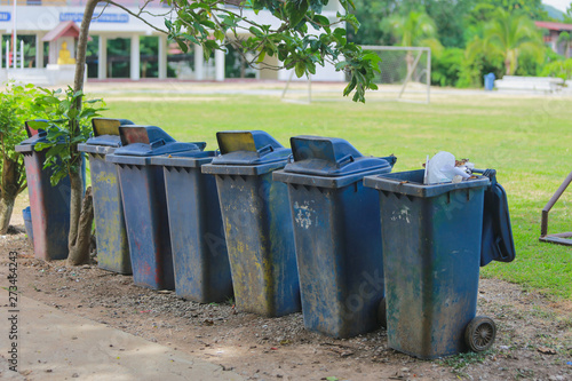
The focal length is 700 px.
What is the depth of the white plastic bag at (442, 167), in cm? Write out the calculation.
Opposite edges: (441, 151), (440, 183)
Actual size ≈ 19.1 cm
Size in the image = sqrt((441 - 440)^2 + (183 - 151)^2) = 32 px
Depth = focal length * actual size / size in the image = 700 * 19.1 / 32 = 417.8 cm
